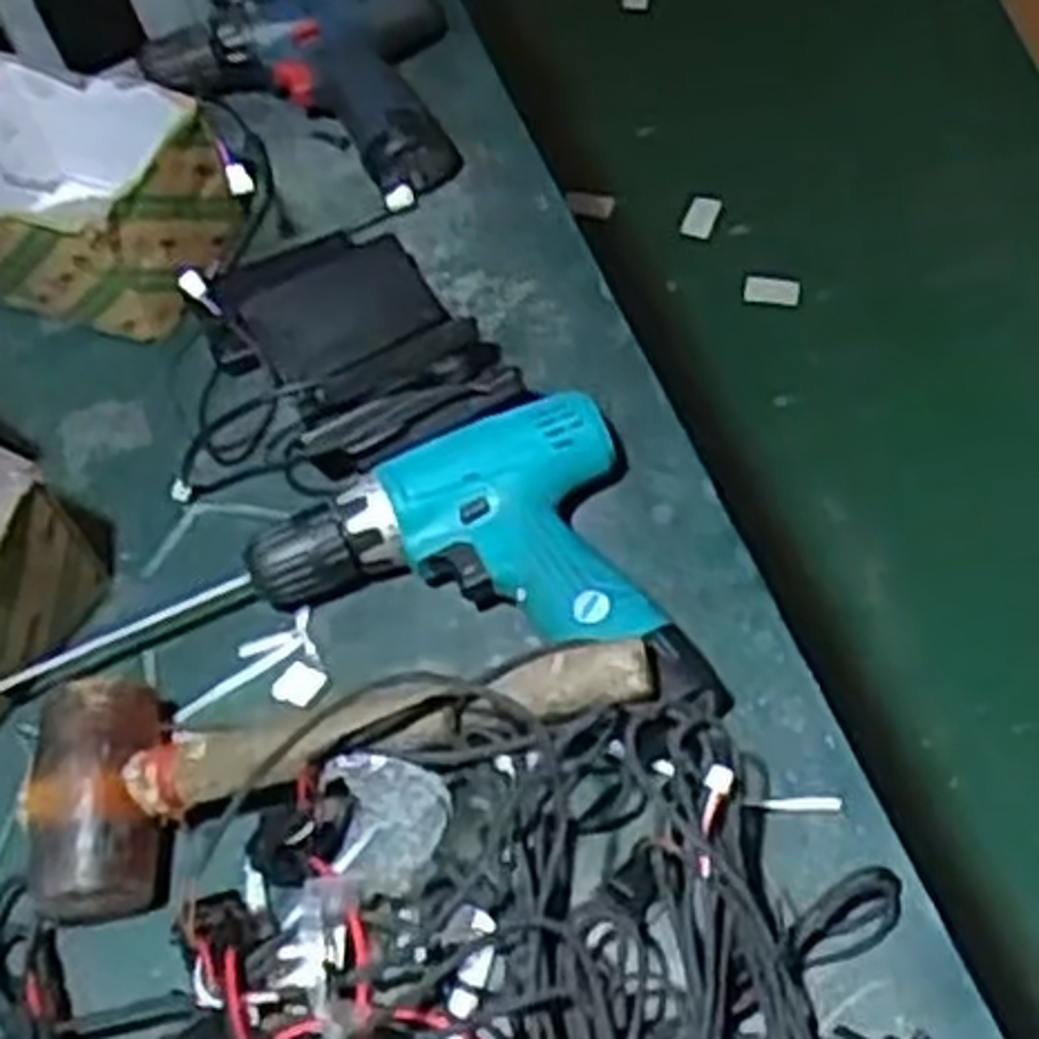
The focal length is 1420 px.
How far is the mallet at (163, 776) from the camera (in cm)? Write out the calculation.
Opposite edges: (26, 772), (649, 696)
Actual size ≈ 27.8 cm
Size in the image = sqrt((649 - 26)^2 + (772 - 696)^2) = 628 px
Distance = focal length * actual size / size in the image = 1420 * 27.8 / 628 = 62.9 cm
